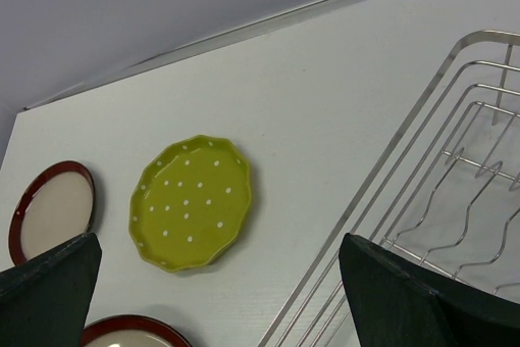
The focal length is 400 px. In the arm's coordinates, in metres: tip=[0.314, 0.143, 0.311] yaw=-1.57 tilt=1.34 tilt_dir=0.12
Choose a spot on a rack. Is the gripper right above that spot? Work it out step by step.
Rack: pixel (450, 198)
Where the gripper would land: (371, 329)
Offset right in the image ≈ 0.097 m
Offset up in the image ≈ 0.121 m
Image right, in the arm's axes = (cos(yaw), sin(yaw)) = (cos(-1.57), sin(-1.57)) = (0.001, -1.000)
Image up, in the arm's axes = (-sin(yaw), cos(yaw)) = (1.000, 0.001)
Move = offset right × image right + offset up × image up = 0.097 × (0.001, -1.000) + 0.121 × (1.000, 0.001) = (0.121, -0.097) m
Target = tip + move = (0.314, 0.143) + (0.121, -0.097) = (0.435, 0.046) m
Distance to move = √(0.121² + (-0.097)²) = 0.155 m
Lined up (within 0.02 m)? 0.155 ≥ 0.02, so no
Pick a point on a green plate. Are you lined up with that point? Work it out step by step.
Green plate: pixel (192, 197)
Where the gripper would land: (371, 329)
Offset right in the image ≈ -0.207 m
Offset up in the image ≈ 0.185 m
Image right, in the arm's axes = (cos(yaw), sin(yaw)) = (cos(-1.57), sin(-1.57)) = (0.001, -1.000)
Image up, in the arm's axes = (-sin(yaw), cos(yaw)) = (1.000, 0.001)
Move = offset right × image right + offset up × image up = -0.207 × (0.001, -1.000) + 0.185 × (1.000, 0.001) = (0.185, 0.207) m
Target = tip + move = (0.314, 0.143) + (0.185, 0.207) = (0.499, 0.350) m
Distance to move = √(0.185² + 0.207²) = 0.278 m
Lined up (within 0.02 m)? 0.278 ≥ 0.02, so no
